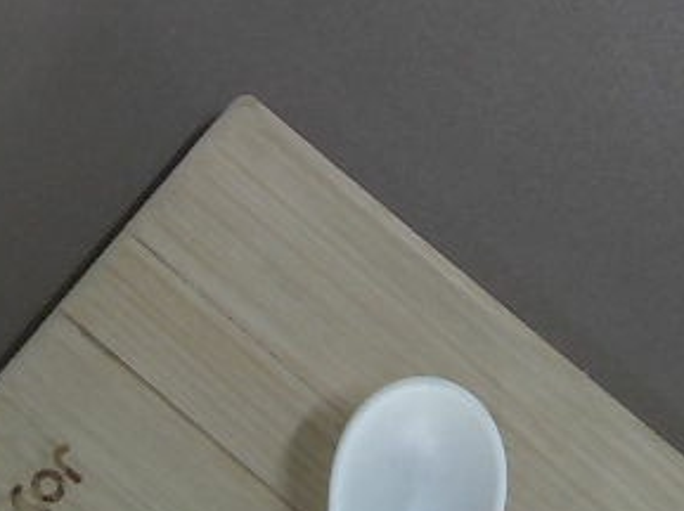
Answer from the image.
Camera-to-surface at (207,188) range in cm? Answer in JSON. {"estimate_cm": 24.1}
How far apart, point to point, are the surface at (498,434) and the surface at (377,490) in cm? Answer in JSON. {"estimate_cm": 2.7}
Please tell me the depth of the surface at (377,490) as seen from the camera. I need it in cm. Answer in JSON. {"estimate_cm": 23.0}
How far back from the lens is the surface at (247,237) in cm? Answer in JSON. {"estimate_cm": 24.2}
